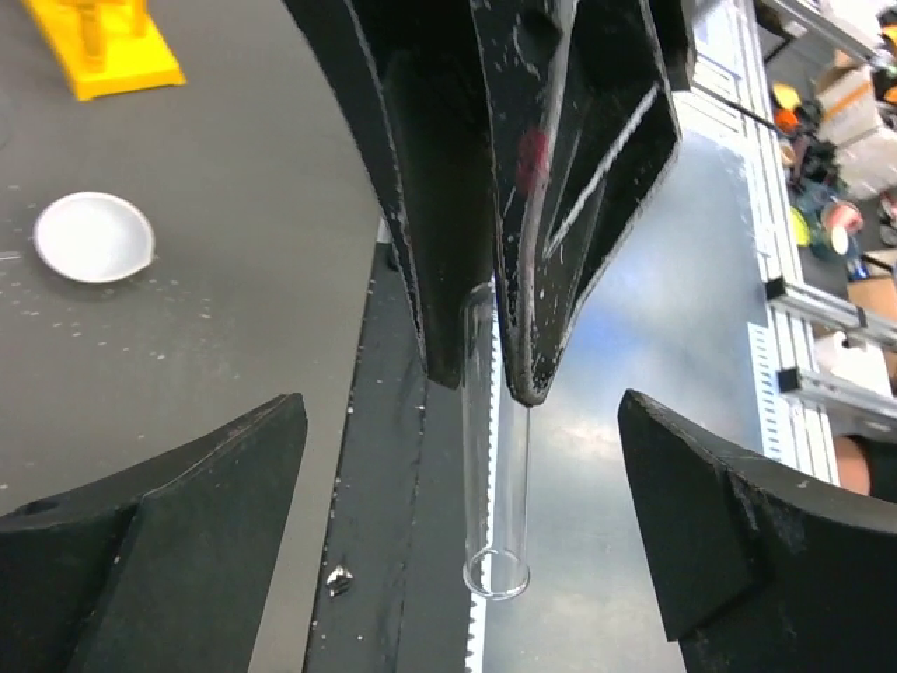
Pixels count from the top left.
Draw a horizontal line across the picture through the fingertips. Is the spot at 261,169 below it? No.
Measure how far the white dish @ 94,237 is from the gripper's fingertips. 336 millimetres in a straight line.
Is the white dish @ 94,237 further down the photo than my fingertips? No.
